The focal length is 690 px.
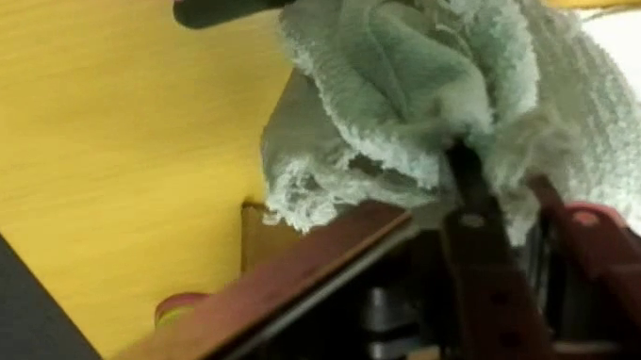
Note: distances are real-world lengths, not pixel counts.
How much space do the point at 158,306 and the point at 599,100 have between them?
1.222 feet

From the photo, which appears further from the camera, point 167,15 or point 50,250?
point 50,250

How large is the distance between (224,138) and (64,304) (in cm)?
17.8

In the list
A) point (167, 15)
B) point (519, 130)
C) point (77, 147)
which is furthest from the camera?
point (77, 147)

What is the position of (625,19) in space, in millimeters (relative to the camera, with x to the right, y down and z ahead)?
(148, -78, 320)

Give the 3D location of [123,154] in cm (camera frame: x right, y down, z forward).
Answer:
(-10.8, -1.5, 39.0)

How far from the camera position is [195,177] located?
0.404 metres

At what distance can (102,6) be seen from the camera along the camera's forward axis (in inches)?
12.94

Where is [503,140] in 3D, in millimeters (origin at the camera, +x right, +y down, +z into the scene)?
(41, -9, 153)

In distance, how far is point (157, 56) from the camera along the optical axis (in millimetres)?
348

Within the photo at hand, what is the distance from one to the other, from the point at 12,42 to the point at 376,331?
11.17 inches

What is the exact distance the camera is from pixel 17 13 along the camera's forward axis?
33.0 centimetres

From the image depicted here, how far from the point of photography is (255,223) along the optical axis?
0.409 metres

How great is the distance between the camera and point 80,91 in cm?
36.2

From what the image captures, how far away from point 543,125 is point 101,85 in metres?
0.265

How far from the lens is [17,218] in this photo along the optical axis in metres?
0.423

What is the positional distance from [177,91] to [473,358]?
0.990 feet

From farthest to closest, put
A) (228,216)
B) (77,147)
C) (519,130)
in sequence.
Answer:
(228,216), (77,147), (519,130)

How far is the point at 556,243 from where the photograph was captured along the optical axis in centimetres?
12.4

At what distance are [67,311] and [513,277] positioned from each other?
429 millimetres

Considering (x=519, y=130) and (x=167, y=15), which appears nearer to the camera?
(x=519, y=130)

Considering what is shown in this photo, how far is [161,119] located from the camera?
37.5cm

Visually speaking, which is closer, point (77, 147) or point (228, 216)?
point (77, 147)
